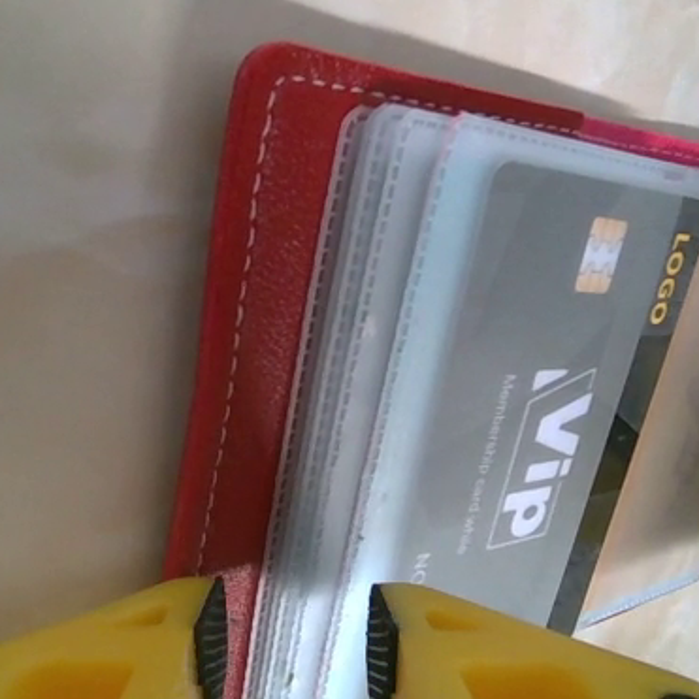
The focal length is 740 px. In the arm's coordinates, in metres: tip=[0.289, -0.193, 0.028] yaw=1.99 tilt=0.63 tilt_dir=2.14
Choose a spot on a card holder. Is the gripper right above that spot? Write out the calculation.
Card holder: pixel (268, 264)
Where the gripper would land: (286, 603)
Gap right in the image ≈ -0.001 m
Gap up in the image ≈ 0.044 m
Image right, in the arm's axes = (cos(yaw), sin(yaw)) = (cos(1.99), sin(1.99)) = (-0.407, 0.913)
Image up, in the arm's axes = (-sin(yaw), cos(yaw)) = (-0.913, -0.407)
Move = gap right · image right + gap up · image up = -0.001 · (-0.407, 0.913) + 0.044 · (-0.913, -0.407) = (-0.040, -0.019) m
New position = tip + move = (0.289, -0.193) + (-0.040, -0.019) = (0.249, -0.212) m
Distance to move = √((-0.040)² + (-0.019)²) = 0.044 m
Lined up (within 0.02 m)? 0.044 ≥ 0.02, so no
